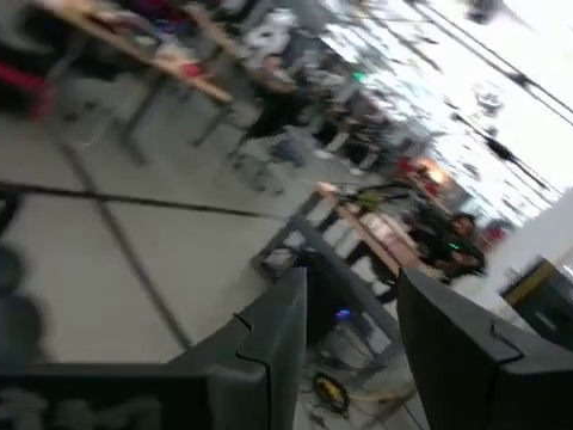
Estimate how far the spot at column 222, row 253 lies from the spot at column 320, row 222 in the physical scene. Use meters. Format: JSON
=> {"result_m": 0.81}
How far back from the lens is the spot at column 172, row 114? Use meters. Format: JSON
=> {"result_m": 4.17}
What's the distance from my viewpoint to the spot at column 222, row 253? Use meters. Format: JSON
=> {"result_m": 2.84}
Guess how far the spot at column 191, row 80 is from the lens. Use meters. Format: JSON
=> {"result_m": 2.73}
